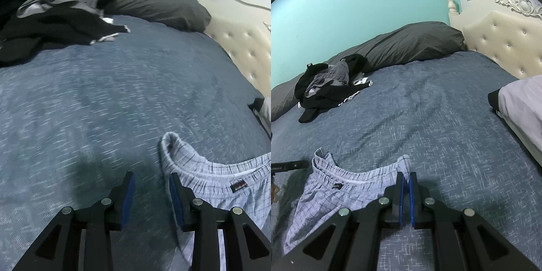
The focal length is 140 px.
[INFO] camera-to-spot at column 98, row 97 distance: 17.6 centimetres
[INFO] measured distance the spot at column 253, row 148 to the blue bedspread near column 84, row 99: 38.7 centimetres
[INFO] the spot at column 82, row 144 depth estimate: 13.6 centimetres
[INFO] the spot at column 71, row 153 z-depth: 12.7 centimetres
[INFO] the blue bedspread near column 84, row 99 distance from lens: 16.7 centimetres
